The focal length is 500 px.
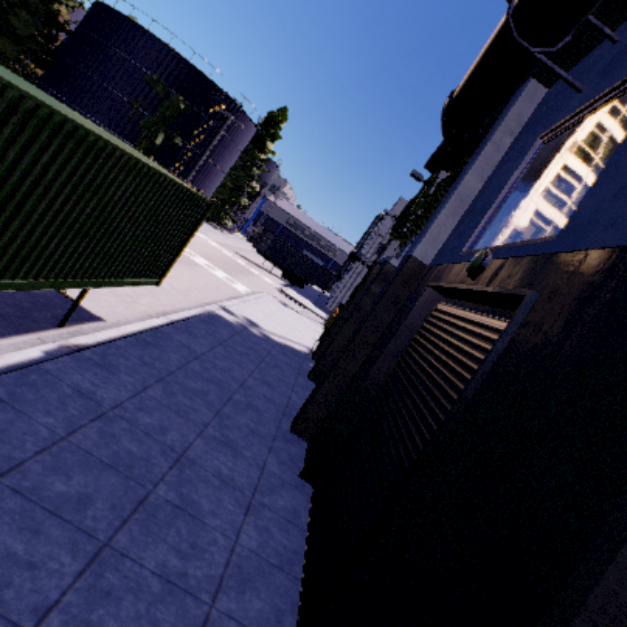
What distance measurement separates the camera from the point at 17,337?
903 centimetres

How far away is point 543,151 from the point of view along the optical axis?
8.04m

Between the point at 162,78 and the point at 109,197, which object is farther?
the point at 162,78

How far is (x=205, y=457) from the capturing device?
8318 millimetres

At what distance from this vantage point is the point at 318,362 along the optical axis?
17606 mm

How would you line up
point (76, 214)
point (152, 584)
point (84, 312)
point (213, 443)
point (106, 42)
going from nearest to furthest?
1. point (152, 584)
2. point (76, 214)
3. point (213, 443)
4. point (84, 312)
5. point (106, 42)

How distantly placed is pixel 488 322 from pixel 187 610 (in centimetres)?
449

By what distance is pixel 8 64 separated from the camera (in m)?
47.7

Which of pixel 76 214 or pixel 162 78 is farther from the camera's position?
pixel 162 78

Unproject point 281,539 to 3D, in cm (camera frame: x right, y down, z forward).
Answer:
(-40, 321, 737)

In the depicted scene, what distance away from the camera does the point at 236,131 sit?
172 feet

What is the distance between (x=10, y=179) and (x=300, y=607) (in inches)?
231

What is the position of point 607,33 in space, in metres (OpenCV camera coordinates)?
(4.78, -4.57, 7.33)

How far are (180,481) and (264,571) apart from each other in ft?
5.60

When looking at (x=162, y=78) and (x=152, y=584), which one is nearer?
(x=152, y=584)

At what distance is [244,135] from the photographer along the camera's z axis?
54.1 meters

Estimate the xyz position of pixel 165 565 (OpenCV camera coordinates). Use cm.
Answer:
(-152, 266, 564)

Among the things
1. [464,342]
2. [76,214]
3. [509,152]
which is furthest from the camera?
[509,152]

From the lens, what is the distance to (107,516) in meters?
5.86

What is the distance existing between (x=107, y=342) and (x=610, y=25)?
10.9 metres

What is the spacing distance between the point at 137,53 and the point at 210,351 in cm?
4208

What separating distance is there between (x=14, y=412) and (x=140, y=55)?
156 ft

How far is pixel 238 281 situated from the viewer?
106ft
